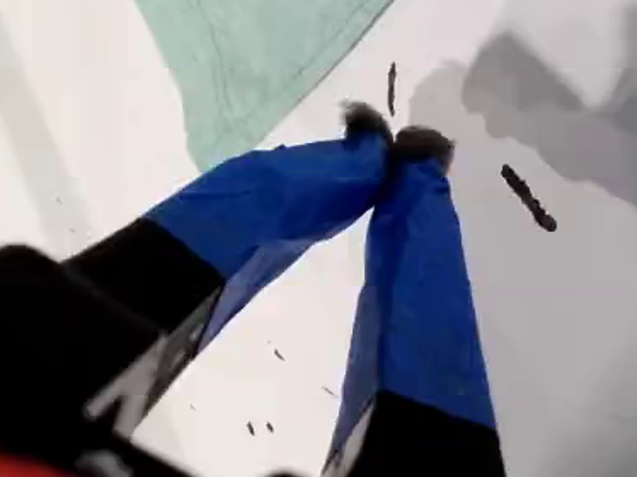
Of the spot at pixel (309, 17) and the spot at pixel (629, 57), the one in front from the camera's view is the spot at pixel (629, 57).
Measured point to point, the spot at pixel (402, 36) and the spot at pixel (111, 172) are 14.7 cm apart.
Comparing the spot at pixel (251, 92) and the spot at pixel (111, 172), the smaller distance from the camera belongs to the spot at pixel (251, 92).
